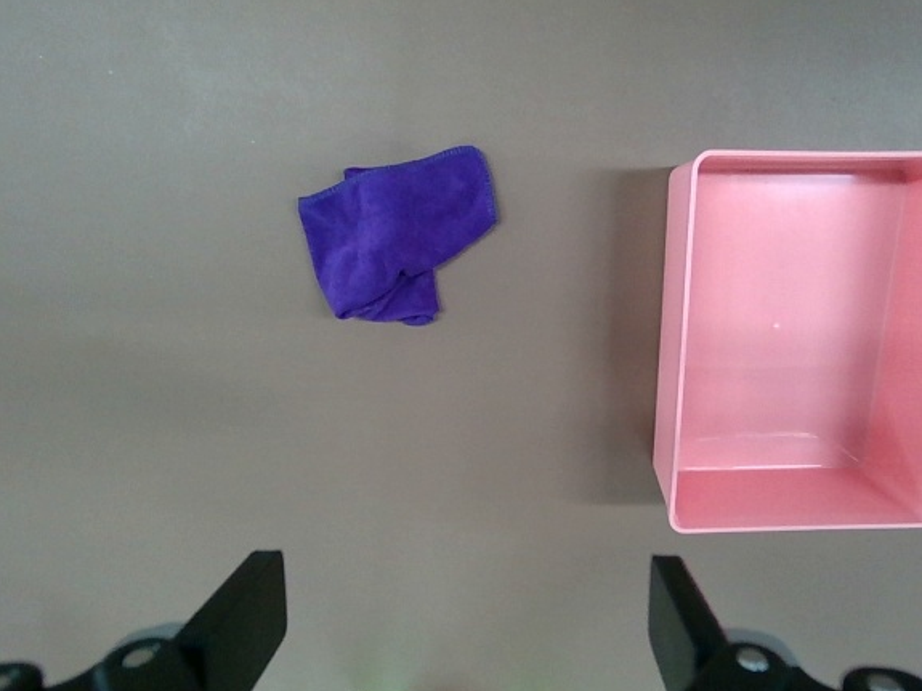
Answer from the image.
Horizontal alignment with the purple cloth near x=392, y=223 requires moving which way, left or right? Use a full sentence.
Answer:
In this image, the purple cloth sits on the gripper's left.
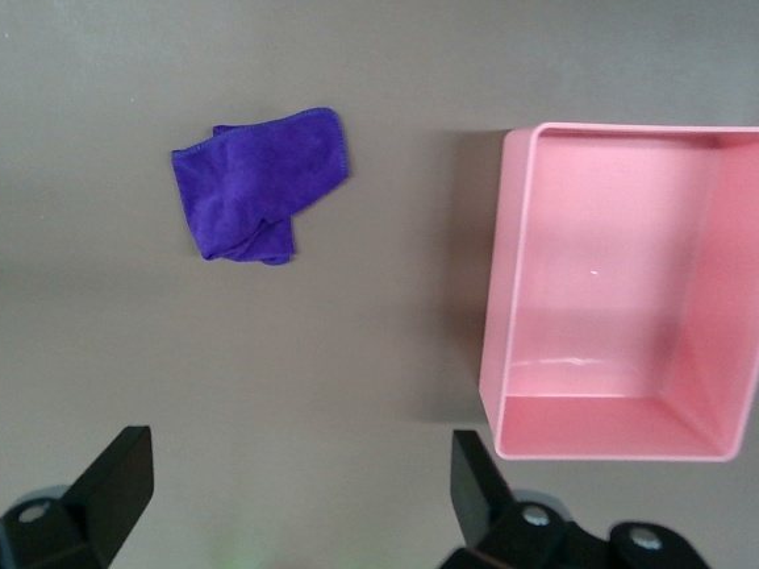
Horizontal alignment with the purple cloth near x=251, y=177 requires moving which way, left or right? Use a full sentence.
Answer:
In this image, the purple cloth near x=251, y=177 sits on the gripper's left.
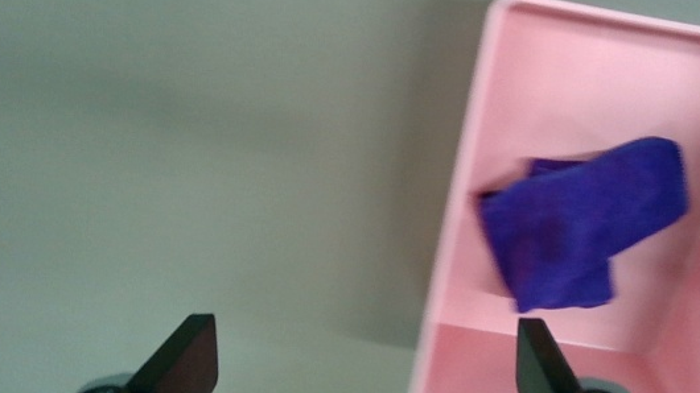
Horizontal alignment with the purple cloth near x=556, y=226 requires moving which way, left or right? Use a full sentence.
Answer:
In this image, the purple cloth sits on the gripper's right.
